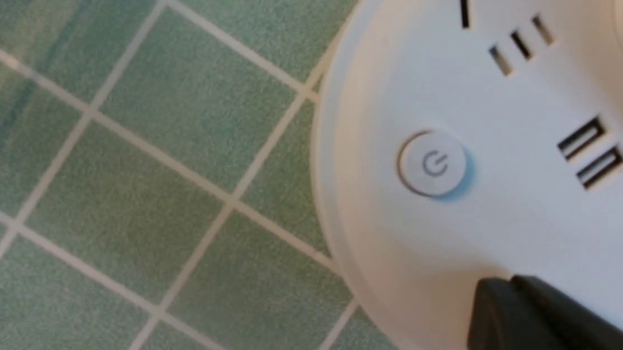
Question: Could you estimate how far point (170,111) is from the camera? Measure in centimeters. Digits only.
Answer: 14.8

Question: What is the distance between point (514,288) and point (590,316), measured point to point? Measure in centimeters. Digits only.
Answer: 1.4

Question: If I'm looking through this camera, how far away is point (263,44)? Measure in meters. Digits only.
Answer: 0.148

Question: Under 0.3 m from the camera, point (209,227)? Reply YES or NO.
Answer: YES

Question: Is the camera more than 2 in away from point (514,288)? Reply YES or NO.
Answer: YES

